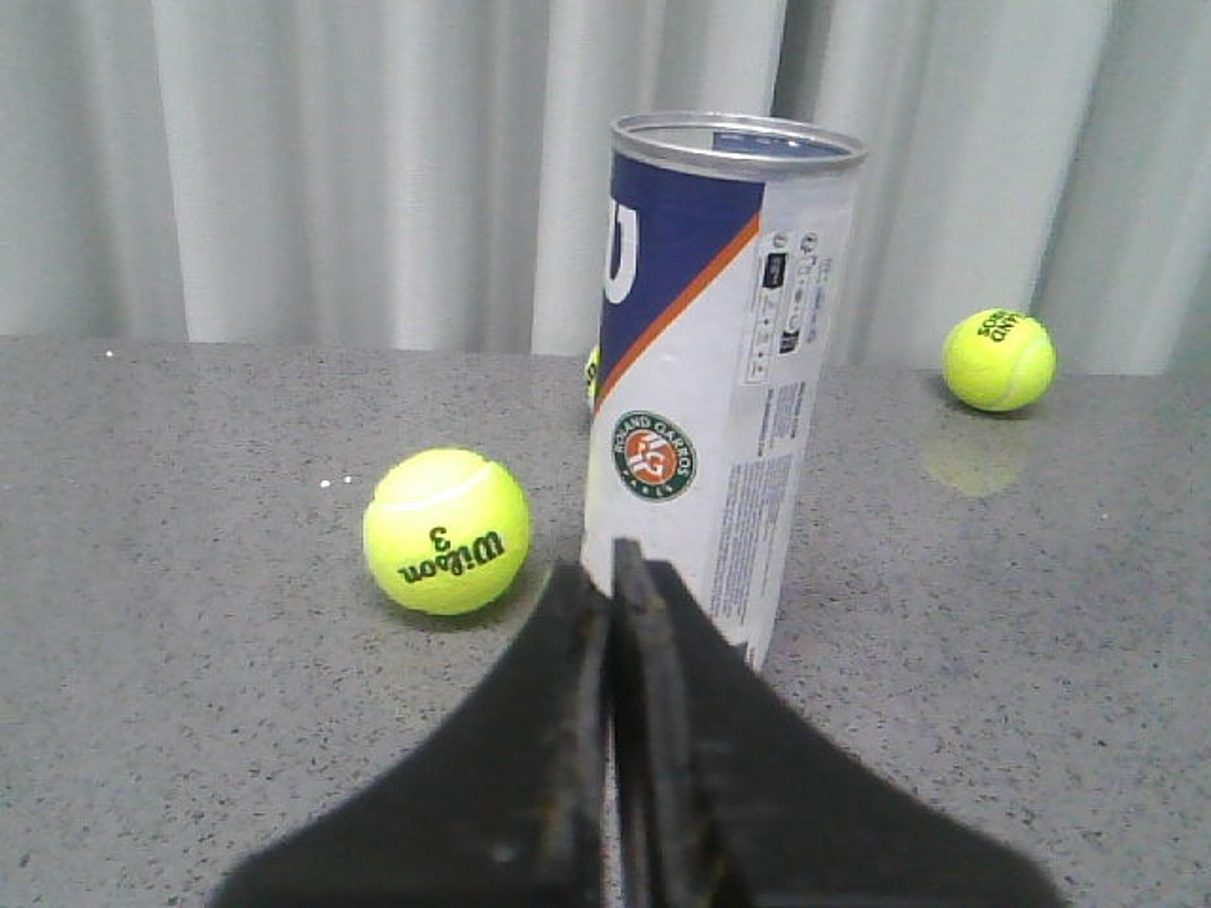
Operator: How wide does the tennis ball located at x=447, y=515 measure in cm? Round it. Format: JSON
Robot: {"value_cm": 6}
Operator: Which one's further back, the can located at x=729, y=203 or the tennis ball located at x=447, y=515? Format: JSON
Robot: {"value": "tennis ball"}
